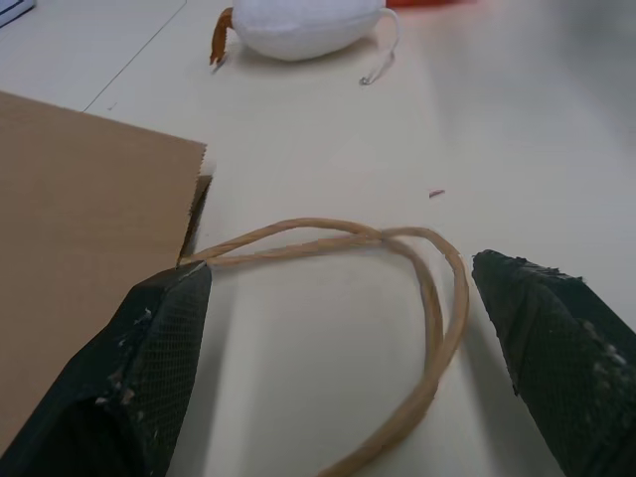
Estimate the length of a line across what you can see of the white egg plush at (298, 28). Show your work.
Actual size ≈ 10.5 cm
Opposite edges: (214, 32), (375, 25)
Size in the image = √((375 − 214)² + (32 − 25)²) = 161 px
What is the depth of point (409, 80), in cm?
21.6
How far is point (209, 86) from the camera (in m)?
0.250
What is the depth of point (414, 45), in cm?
24.2
